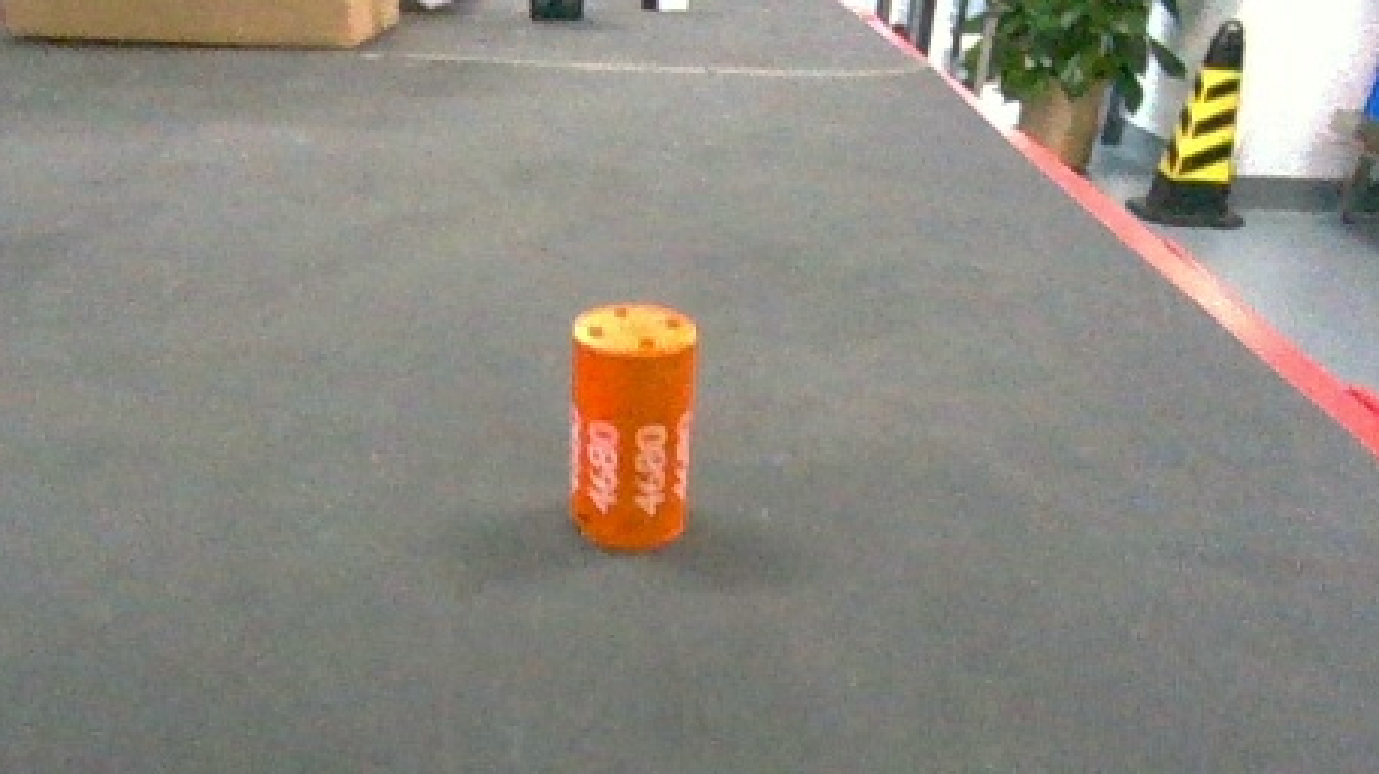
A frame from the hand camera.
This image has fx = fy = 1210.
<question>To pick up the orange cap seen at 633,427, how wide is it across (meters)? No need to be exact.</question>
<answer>0.04 meters</answer>
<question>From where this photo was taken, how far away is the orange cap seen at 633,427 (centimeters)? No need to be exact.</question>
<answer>44 centimeters</answer>
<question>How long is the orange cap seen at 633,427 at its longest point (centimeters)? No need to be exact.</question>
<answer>9 centimeters</answer>
